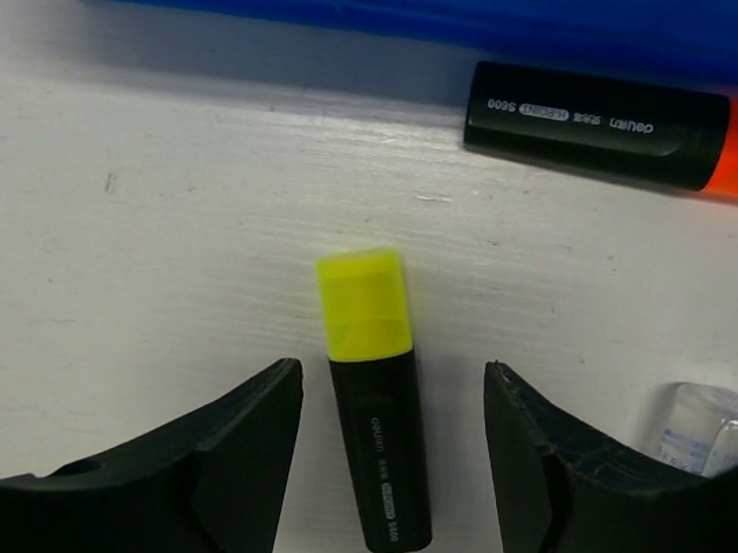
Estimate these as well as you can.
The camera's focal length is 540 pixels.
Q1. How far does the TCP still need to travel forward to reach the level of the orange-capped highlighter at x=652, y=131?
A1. 5.5 centimetres or so.

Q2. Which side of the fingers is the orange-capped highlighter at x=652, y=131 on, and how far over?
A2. 7.4 centimetres right to line up with the orange-capped highlighter at x=652, y=131.

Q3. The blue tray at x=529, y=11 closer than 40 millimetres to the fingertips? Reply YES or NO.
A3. NO

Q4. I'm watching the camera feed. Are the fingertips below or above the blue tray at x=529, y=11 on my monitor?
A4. In the camera image, the fingertips are below the blue tray at x=529, y=11.

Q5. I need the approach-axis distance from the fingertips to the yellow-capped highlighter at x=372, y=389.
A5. 0.6 centimetres along the approach axis.

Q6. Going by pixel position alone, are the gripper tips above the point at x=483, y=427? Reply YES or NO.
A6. YES.

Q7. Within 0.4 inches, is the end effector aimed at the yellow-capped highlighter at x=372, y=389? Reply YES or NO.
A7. NO

